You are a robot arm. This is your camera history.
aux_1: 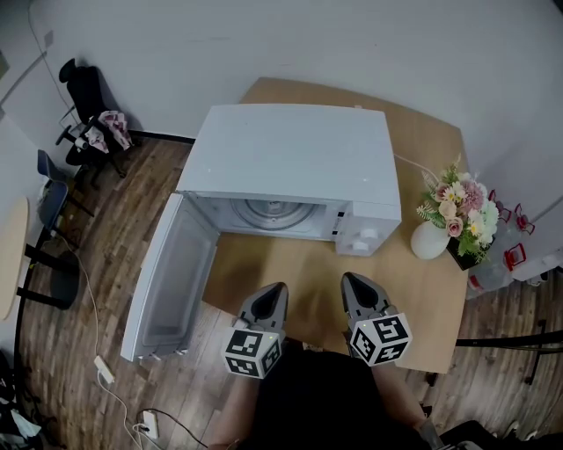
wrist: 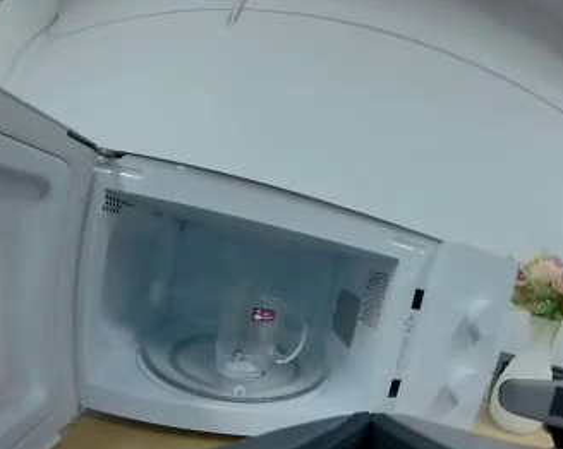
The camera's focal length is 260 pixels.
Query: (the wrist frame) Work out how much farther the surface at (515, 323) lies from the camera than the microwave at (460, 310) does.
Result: 0.557 m
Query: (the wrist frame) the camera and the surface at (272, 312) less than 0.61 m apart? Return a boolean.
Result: true
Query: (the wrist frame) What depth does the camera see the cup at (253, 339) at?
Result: 0.278 m
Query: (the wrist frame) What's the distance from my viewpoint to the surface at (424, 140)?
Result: 1.036 m
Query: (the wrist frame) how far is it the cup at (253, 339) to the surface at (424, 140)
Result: 1.121 m
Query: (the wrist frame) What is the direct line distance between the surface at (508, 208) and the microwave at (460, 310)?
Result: 1.117 m
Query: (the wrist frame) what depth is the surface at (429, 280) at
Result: 0.231 m
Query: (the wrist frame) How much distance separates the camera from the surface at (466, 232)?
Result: 0.927 m
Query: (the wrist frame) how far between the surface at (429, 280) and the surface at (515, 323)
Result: 1.056 m
